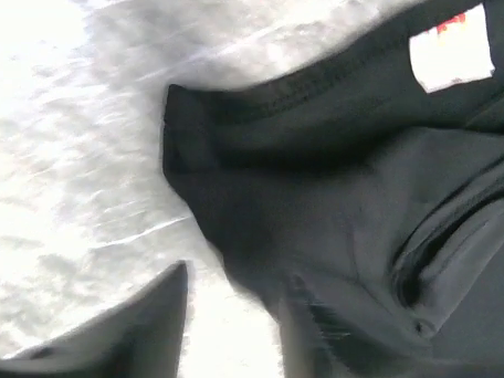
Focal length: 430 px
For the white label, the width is 3 cm.
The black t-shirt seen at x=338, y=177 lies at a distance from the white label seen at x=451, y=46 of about 7 cm.
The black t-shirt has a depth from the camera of 19 cm.
